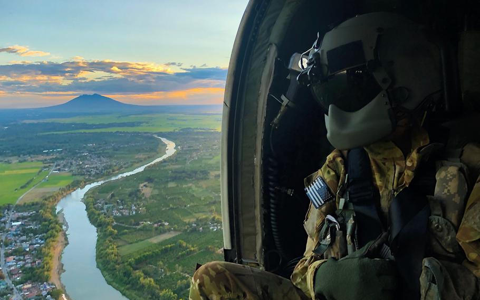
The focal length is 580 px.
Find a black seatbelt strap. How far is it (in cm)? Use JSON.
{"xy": [363, 197], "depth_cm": 132.1}
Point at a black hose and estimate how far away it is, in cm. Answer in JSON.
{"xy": [275, 204], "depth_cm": 156.3}
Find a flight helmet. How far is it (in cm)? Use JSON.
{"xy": [372, 75], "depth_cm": 127.9}
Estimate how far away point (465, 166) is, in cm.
117.9
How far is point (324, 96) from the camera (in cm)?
133.2
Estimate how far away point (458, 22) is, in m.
1.279
